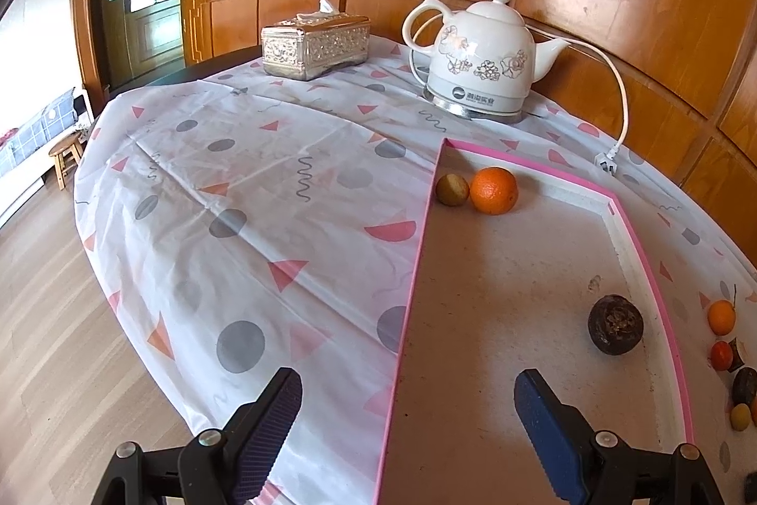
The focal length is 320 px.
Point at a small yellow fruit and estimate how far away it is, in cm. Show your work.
Location: (451, 189)
Edges: (435, 190), (469, 190)
Apparent size = 469 − 435 = 34 px
Real size ≈ 2.6 cm
Depth = focal length × real size / apparent size = 320 × 2.6 / 34 = 24.5 cm
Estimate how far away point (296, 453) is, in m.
0.135
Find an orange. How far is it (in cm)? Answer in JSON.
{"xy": [492, 186], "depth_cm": 22.5}
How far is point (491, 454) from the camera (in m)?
0.138
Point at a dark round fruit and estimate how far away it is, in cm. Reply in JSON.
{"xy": [614, 324], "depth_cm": 17.2}
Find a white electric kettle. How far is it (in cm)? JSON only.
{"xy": [486, 61], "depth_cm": 32.0}
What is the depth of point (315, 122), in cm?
31.6
